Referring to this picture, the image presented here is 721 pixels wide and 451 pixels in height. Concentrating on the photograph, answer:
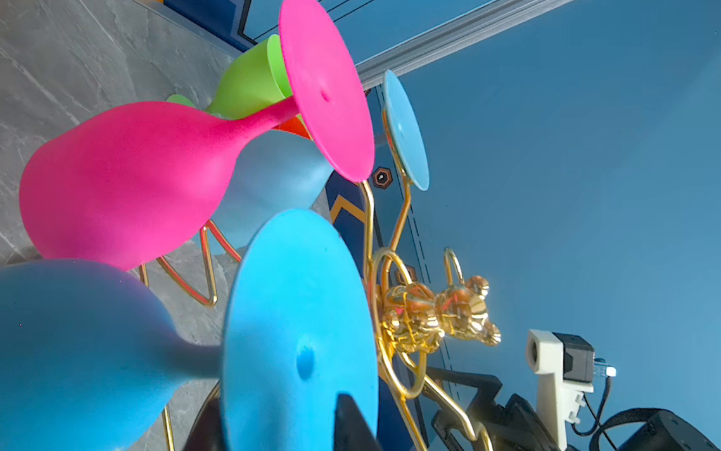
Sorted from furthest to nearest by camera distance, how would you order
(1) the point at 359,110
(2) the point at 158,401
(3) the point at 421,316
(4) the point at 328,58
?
(3) the point at 421,316, (1) the point at 359,110, (4) the point at 328,58, (2) the point at 158,401

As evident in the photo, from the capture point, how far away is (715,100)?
748 mm

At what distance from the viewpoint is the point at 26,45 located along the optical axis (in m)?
0.339

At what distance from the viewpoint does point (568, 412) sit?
0.445 m

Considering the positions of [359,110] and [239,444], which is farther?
[359,110]

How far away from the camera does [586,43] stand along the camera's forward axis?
2.647 feet

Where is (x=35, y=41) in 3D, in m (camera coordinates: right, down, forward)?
(-0.313, -0.165, 0.348)

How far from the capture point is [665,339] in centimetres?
77.1

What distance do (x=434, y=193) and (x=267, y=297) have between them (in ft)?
2.686

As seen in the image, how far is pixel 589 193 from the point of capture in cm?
80.6

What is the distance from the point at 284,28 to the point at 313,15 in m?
0.032

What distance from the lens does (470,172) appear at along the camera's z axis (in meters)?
0.875

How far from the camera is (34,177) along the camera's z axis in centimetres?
19.2

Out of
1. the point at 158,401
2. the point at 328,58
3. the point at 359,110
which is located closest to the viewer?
the point at 158,401

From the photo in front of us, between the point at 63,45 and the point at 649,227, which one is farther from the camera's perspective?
the point at 649,227

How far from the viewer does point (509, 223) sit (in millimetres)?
849

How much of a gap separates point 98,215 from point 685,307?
84.1 centimetres

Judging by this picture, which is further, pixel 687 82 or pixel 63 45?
pixel 687 82

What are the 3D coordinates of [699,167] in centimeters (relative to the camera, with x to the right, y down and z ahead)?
(50.6, -9.1, 75.6)

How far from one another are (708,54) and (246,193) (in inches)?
31.62

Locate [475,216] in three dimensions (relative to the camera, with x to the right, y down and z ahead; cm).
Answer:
(20.9, -2.1, 87.1)

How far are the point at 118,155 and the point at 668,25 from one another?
886mm

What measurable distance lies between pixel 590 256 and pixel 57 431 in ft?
2.703
